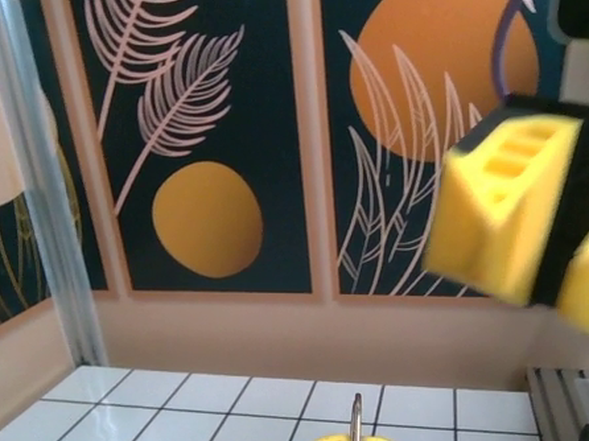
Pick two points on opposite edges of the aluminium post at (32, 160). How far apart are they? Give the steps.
Physical size ≈ 5.6 cm
Edge pixels: (19, 164), (58, 154)
Apparent size = sqrt((58 - 19)^2 + (164 - 154)^2) = 40 px
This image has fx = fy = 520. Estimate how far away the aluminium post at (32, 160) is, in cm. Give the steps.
Depth = focal length * physical size / apparent size = 520 * 5.6 / 40 = 72.8 cm
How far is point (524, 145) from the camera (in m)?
0.139
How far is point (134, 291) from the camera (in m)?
0.859
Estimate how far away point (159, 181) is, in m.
0.781
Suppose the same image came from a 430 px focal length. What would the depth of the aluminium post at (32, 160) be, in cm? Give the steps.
Depth = focal length * physical size / apparent size = 430 * 5.6 / 40 = 60.2 cm
